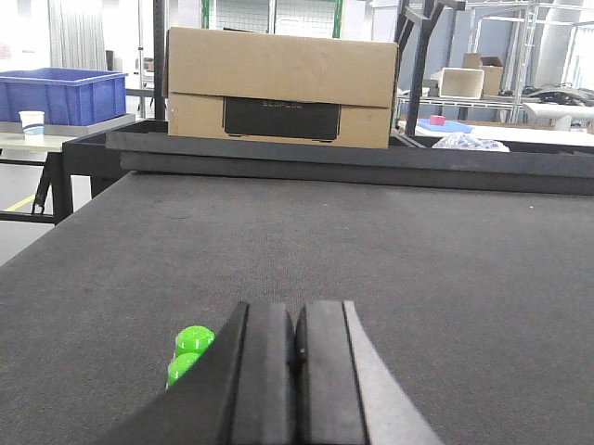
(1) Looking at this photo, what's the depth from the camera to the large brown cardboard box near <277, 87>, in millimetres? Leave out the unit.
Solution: 912
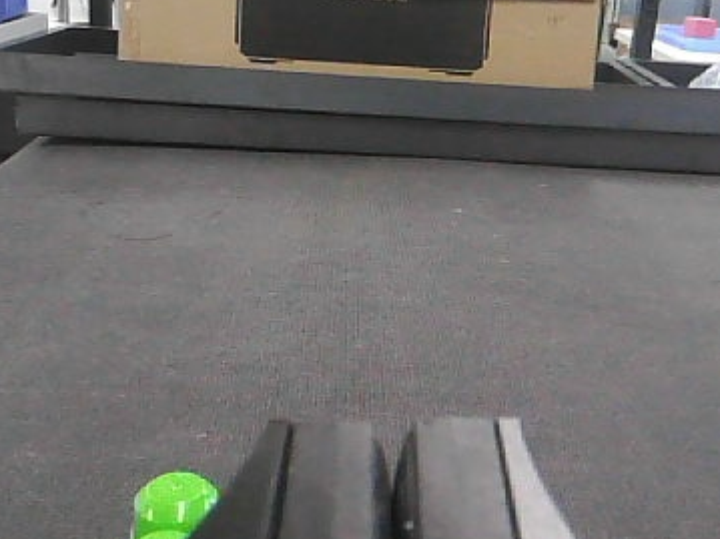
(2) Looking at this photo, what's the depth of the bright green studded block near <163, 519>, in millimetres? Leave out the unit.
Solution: 324
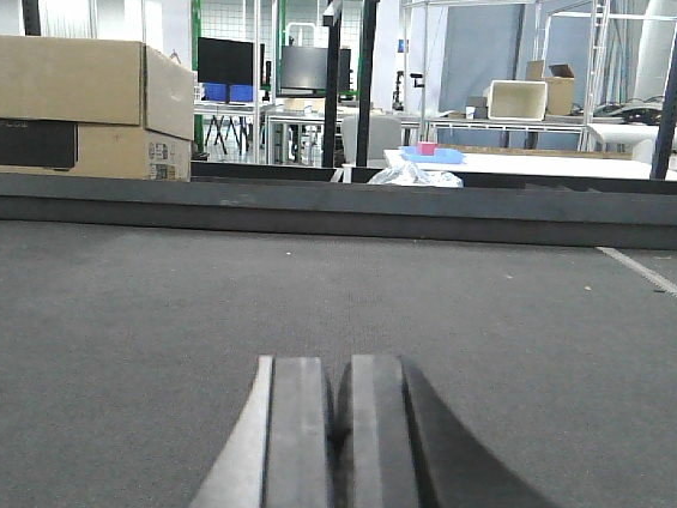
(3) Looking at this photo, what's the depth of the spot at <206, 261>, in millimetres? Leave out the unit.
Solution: 784
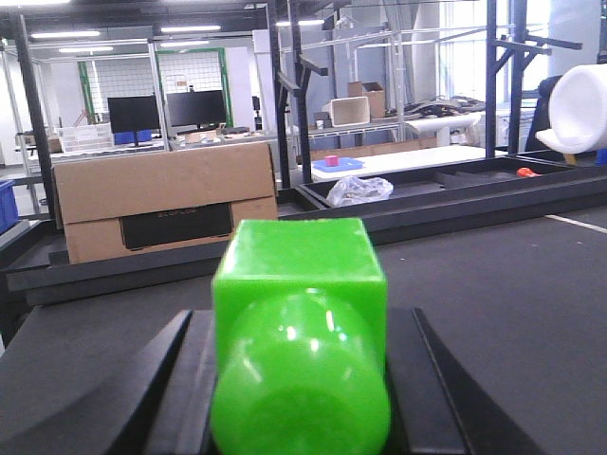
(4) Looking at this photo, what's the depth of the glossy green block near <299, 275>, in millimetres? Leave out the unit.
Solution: 88
